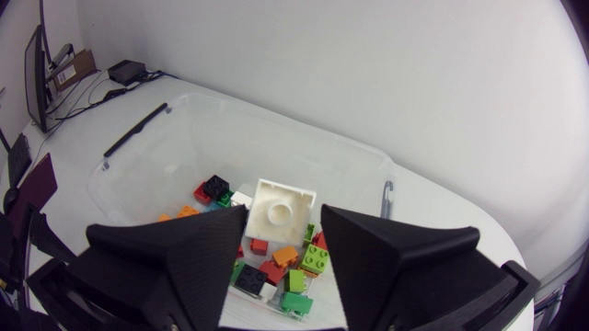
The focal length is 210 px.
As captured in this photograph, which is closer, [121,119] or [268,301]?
[268,301]

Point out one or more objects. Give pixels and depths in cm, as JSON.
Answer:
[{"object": "container", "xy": [275, 129], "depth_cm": 23.7}, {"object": "white brick", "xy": [282, 211], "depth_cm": 11.3}]

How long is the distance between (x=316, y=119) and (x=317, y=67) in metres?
0.136

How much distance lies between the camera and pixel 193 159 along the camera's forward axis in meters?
0.306

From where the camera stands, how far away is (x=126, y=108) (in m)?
0.527

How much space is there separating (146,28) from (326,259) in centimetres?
98.0

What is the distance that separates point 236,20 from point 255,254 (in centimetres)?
51.6

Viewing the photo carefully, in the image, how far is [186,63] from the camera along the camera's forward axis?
62.3cm

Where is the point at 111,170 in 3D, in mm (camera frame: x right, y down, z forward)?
(-192, 17, 171)

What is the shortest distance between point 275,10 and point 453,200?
23.99 inches

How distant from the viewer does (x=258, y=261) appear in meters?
0.273

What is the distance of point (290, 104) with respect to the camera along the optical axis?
53.1cm

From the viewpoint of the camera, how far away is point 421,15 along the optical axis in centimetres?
25.0

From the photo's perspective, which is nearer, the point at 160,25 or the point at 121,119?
the point at 121,119

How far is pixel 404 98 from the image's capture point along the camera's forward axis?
371 mm

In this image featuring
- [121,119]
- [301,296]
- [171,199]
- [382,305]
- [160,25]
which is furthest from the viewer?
[160,25]

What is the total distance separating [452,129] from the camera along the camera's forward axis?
1.125 ft

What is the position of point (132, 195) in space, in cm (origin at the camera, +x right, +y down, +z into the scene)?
(-19.0, 5.0, 20.4)
